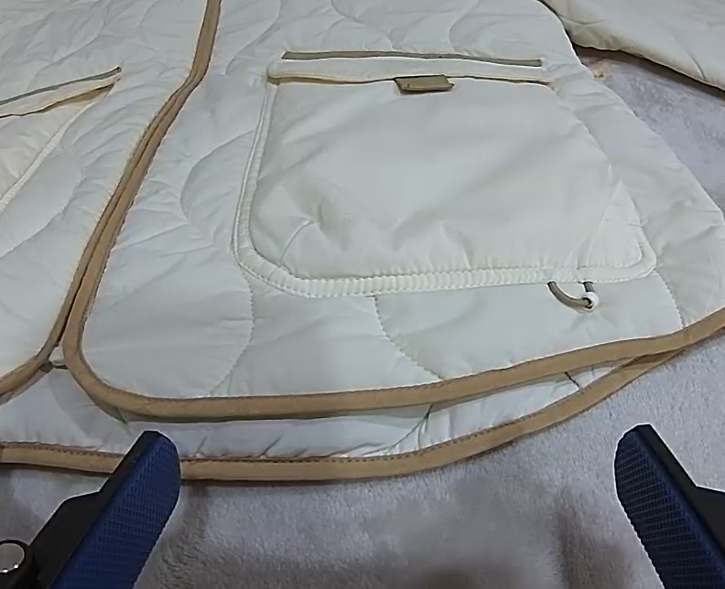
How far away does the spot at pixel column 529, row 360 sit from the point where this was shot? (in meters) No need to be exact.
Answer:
Around 0.16 meters.
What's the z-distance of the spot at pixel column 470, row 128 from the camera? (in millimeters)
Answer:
Around 242 millimeters.
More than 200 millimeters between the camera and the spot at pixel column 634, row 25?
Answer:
Yes.
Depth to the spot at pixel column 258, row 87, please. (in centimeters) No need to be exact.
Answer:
Around 30 centimeters.
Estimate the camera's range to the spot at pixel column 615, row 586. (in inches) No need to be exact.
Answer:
Around 5 inches.
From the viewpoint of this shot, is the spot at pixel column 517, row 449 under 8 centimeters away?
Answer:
No.
